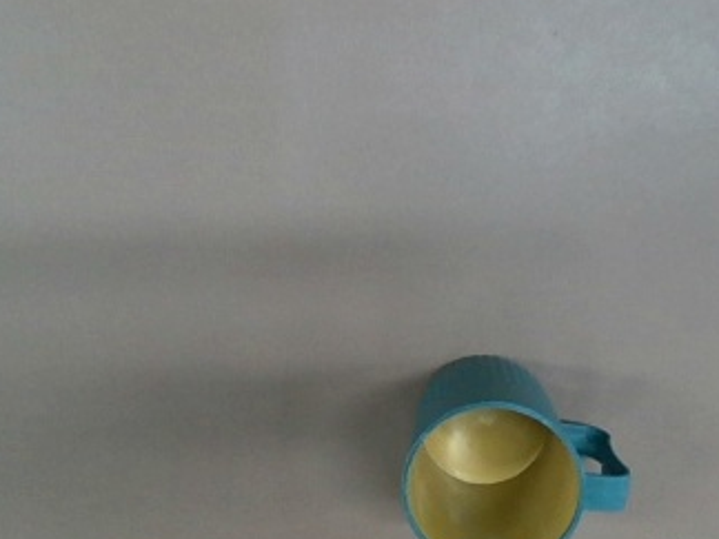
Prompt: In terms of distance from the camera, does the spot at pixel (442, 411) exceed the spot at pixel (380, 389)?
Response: No.

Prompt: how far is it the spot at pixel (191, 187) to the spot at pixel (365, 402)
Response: Approximately 0.150 m.

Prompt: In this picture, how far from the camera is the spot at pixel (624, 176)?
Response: Approximately 0.443 m.

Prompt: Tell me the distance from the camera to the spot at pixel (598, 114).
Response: Approximately 0.439 m.

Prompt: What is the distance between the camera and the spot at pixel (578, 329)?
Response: Approximately 0.460 m.

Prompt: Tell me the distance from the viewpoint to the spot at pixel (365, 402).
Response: Approximately 0.480 m.

